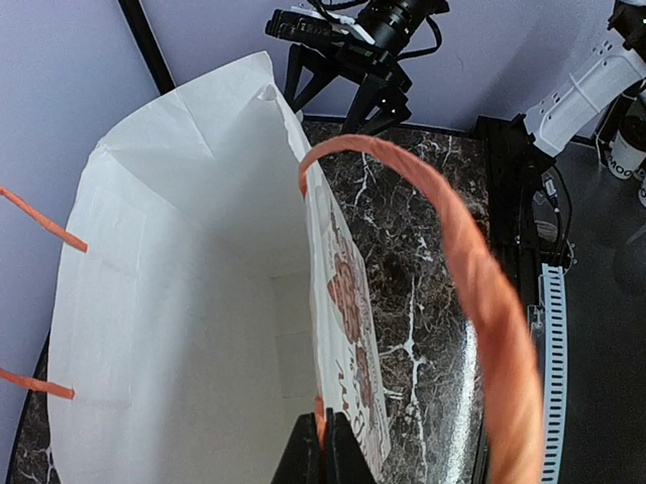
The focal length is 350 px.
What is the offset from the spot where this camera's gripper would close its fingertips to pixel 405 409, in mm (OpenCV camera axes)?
(111, 154, 296)

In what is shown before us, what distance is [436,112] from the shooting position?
2.174 ft

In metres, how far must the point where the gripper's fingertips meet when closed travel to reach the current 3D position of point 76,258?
0.189

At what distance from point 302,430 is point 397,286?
0.414 metres

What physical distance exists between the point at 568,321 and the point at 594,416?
149 mm

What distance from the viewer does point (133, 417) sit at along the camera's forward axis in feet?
0.639

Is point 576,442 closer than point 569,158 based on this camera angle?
Yes

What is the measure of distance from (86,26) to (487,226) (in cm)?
82.0

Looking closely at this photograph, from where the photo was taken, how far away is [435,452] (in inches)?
13.94

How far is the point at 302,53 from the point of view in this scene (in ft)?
1.085

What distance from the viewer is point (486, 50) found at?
51.4cm

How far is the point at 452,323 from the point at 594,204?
385 millimetres

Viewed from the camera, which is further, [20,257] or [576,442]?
[20,257]

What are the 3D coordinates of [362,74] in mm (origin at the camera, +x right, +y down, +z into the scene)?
(44, -154, 287)

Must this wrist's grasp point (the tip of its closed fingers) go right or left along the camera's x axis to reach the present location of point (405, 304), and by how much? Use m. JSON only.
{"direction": "right", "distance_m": 0.122}

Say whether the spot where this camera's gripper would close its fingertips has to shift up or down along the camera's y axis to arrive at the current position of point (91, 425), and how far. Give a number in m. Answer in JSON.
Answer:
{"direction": "down", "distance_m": 0.057}

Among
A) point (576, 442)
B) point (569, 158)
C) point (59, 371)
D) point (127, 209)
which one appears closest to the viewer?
point (59, 371)

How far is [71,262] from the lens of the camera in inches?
7.27

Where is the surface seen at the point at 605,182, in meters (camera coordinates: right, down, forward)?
(0.585, -0.123, 0.518)

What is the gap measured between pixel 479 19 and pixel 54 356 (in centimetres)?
70.4

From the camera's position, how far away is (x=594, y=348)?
37.7cm

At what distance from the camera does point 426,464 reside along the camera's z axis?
34.8cm

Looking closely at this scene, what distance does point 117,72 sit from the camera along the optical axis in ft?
1.950

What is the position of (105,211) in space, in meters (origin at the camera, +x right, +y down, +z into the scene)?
(-0.149, -0.023, 0.216)

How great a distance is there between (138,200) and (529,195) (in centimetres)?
51.2

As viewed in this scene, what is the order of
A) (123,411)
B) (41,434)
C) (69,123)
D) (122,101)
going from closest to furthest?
(123,411)
(41,434)
(69,123)
(122,101)
